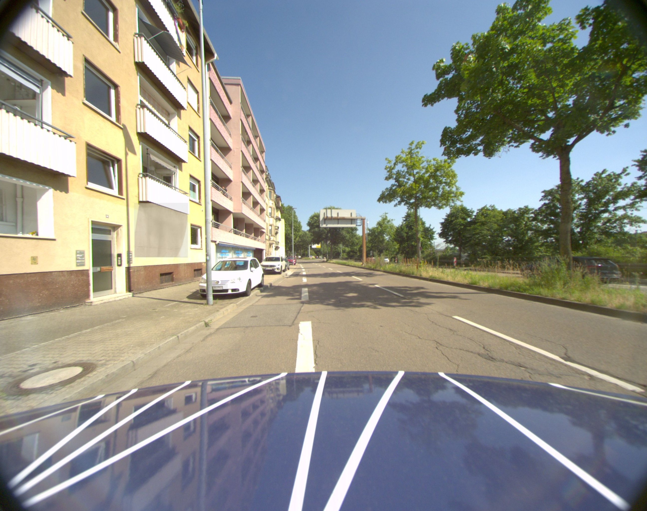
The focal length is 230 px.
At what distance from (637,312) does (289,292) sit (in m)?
10.5

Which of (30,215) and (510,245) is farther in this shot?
(510,245)

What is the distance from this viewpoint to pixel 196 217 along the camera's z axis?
13.7 m

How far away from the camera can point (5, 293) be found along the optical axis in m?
5.22

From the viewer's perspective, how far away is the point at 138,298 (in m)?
8.99

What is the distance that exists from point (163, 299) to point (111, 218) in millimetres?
3311

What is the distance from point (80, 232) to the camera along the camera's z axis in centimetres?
687

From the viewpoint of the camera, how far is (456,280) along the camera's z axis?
1153 cm

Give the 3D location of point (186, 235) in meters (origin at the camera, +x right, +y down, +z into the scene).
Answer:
(-7.64, -1.24, 12.56)

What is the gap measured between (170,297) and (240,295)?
3339mm

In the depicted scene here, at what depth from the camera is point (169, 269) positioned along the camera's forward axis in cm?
1112

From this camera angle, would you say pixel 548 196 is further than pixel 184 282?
Yes

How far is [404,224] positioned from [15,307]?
44.3 metres

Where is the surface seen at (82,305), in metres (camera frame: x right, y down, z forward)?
(-7.37, 1.43, 6.92)

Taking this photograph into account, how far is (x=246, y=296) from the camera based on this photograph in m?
8.43

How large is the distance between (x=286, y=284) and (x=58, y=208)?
31.3 feet

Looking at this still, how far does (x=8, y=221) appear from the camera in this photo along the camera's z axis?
6160 mm

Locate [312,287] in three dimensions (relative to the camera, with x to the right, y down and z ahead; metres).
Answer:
(-0.66, 1.59, 12.36)

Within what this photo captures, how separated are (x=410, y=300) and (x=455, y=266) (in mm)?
21985

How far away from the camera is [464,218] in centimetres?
3009

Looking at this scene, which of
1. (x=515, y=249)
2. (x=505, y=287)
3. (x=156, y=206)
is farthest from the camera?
(x=515, y=249)

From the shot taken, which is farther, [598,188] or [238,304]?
[598,188]

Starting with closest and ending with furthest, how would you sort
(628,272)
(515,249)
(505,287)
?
(505,287), (628,272), (515,249)
